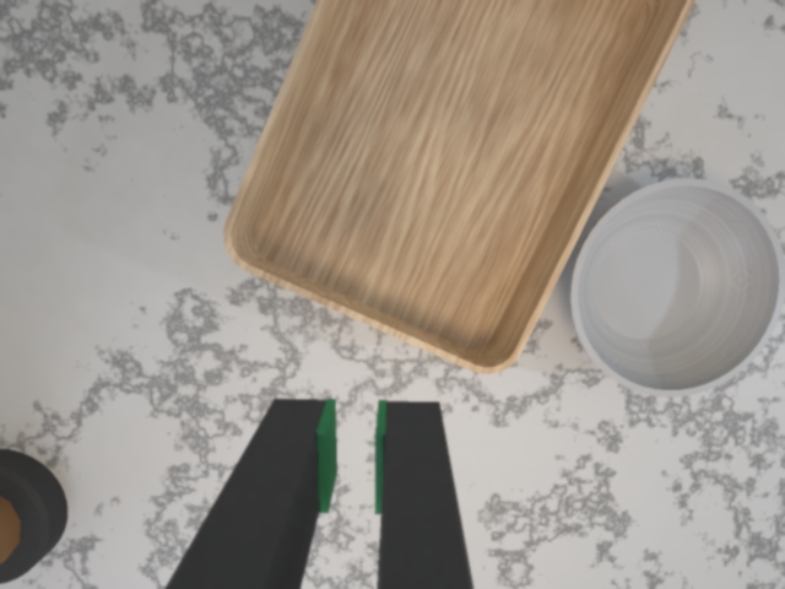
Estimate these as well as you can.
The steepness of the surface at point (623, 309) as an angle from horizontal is 0 deg.
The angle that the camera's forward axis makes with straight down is 7 deg.
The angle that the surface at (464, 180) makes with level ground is 0 deg.
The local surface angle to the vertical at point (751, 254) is 34 deg.
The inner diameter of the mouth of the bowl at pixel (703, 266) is 12.6 cm.
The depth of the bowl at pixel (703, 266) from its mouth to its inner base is 3.1 cm.
